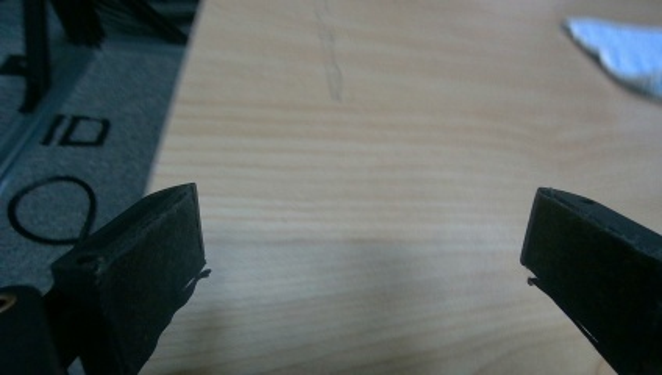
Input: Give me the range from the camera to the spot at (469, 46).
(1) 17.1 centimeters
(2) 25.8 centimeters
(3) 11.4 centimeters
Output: (2)
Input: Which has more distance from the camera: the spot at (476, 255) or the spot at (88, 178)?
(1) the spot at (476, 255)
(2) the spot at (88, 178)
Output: (2)
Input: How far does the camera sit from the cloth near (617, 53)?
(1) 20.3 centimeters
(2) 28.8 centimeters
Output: (2)
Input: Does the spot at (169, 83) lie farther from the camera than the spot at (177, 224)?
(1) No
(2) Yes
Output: (2)
